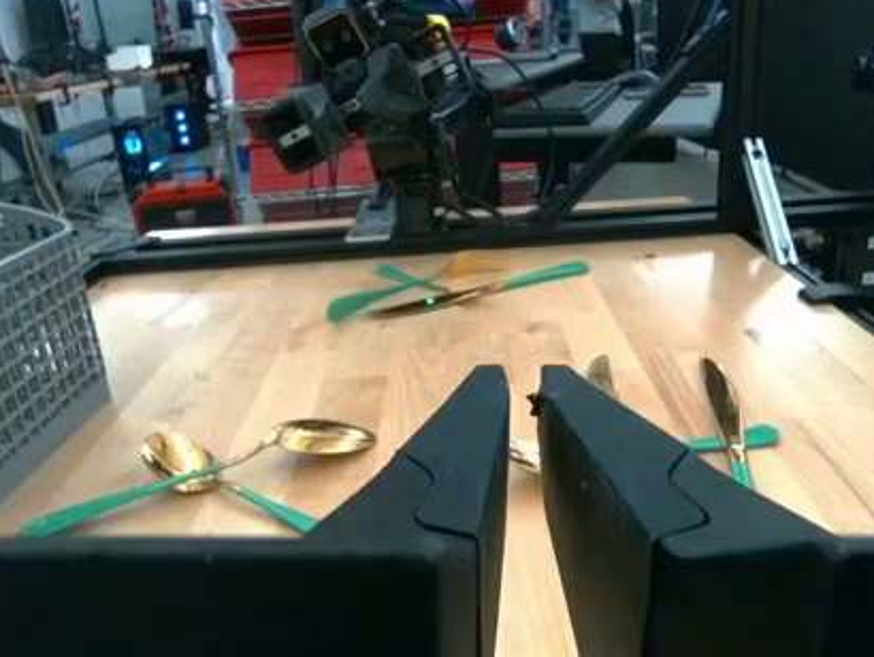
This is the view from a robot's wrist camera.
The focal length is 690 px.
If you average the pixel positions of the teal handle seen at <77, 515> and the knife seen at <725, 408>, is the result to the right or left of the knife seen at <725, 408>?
left
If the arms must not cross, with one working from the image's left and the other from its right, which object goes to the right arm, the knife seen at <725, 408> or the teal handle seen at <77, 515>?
the knife
